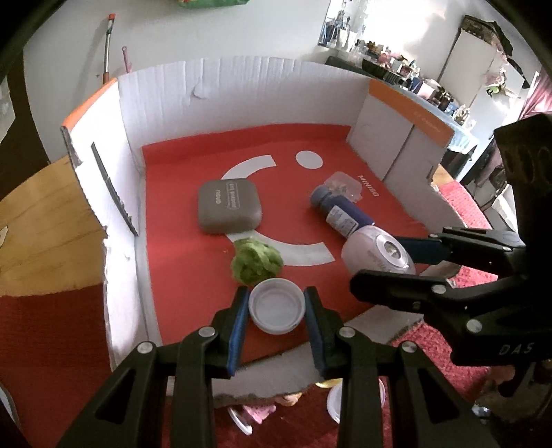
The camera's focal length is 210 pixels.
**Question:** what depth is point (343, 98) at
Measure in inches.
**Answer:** Estimated at 8 in.

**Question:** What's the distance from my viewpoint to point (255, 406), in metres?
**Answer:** It's roughly 0.09 m from the lens.

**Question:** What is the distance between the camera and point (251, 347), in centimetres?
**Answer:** Somewhere near 11 cm.

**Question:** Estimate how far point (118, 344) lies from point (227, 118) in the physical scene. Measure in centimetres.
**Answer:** About 21 cm.

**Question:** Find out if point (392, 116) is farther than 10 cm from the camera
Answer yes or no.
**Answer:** yes

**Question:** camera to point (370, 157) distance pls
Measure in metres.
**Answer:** Roughly 0.24 m.

